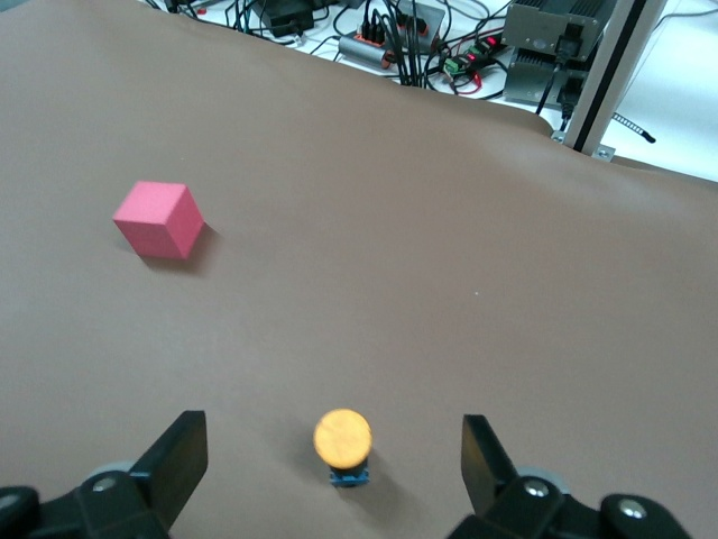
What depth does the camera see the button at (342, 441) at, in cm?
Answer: 28.7
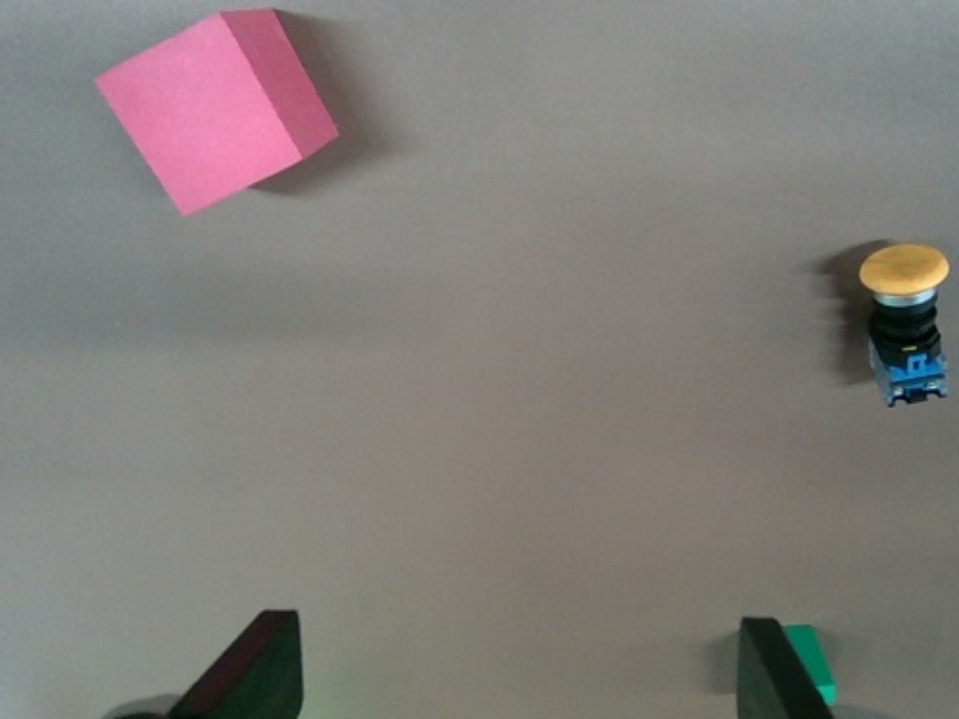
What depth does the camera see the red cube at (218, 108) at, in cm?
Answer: 28.7
